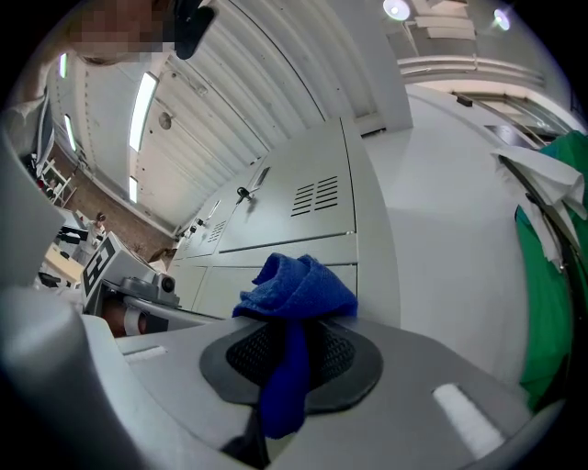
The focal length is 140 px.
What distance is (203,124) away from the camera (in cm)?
125.0

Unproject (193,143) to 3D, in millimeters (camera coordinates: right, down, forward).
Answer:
(-1406, -1296, 1470)

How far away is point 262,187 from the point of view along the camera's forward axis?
0.318 metres

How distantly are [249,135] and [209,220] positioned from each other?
1477 mm

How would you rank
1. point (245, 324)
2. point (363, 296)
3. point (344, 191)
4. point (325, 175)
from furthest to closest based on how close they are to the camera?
point (325, 175)
point (344, 191)
point (363, 296)
point (245, 324)

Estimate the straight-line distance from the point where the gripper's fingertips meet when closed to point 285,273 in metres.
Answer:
0.038

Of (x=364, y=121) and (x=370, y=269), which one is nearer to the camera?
(x=370, y=269)

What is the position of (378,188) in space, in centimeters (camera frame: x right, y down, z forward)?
(9.3, -5.3, 13.6)

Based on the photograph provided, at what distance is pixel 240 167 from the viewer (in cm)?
179.6

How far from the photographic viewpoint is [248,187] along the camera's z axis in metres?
0.385

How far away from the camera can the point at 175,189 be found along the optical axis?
229.4 centimetres

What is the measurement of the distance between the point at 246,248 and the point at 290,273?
0.504 feet

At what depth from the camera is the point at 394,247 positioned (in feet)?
0.321

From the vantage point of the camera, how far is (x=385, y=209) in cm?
11.9

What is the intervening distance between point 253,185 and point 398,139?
3.984 feet

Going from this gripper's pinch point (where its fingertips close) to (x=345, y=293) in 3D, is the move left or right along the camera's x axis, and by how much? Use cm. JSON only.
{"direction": "right", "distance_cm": 4.3}

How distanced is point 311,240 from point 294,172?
0.180 metres

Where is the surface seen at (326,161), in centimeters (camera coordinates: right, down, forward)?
(5.8, -13.3, 22.5)

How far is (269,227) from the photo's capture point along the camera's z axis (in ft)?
0.690

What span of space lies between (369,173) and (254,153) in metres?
1.834

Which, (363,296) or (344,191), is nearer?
(363,296)

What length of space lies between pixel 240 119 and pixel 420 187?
5.807 ft

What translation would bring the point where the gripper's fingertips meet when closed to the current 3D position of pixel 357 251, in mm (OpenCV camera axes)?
(63, -39, 8)

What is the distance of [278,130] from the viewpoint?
51.69 inches

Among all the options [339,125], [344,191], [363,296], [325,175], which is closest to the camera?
[363,296]

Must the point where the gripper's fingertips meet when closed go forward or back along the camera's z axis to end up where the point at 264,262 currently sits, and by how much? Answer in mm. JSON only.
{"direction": "forward", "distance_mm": 69}

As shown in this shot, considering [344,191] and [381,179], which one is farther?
[381,179]
